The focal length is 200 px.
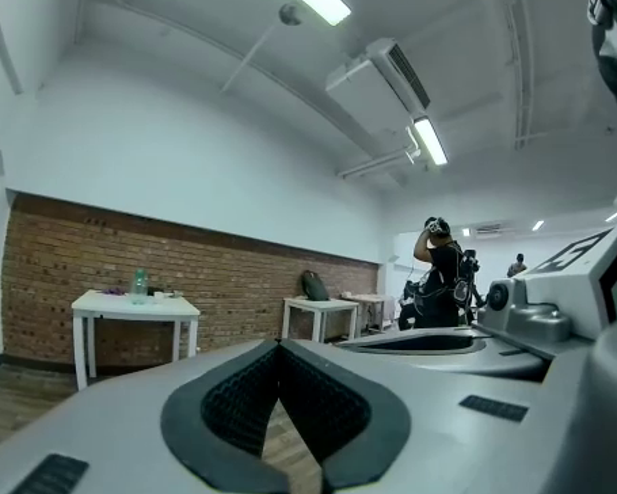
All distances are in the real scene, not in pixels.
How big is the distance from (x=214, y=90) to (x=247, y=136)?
0.649 m

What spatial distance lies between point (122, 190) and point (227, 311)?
147.5 centimetres

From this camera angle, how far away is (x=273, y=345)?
96 mm

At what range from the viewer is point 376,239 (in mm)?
3922

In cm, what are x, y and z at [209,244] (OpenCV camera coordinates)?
(-95.3, -1.7, 183.6)

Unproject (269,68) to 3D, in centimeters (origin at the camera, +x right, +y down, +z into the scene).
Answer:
(-34.8, -188.7, 172.3)

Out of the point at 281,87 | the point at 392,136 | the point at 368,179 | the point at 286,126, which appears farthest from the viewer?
the point at 368,179

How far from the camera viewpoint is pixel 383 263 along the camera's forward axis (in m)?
4.143

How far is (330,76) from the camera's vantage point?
67.86 inches

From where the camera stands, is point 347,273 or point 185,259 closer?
point 185,259

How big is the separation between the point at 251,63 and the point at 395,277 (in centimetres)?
441.3

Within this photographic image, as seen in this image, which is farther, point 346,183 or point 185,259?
point 346,183

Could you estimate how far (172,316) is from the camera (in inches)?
42.08

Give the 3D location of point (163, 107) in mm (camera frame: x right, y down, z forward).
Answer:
(-1299, -1308, 1381)

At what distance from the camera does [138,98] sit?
1209 mm

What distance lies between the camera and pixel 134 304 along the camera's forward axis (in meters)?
1.018

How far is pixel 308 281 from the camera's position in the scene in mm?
2627

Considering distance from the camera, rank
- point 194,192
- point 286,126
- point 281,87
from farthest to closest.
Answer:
point 286,126
point 281,87
point 194,192

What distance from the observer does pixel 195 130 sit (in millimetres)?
1624

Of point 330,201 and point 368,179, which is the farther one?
point 368,179

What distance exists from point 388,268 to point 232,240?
3.447 metres

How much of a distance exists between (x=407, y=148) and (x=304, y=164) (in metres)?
1.451

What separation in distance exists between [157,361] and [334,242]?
8.424 feet
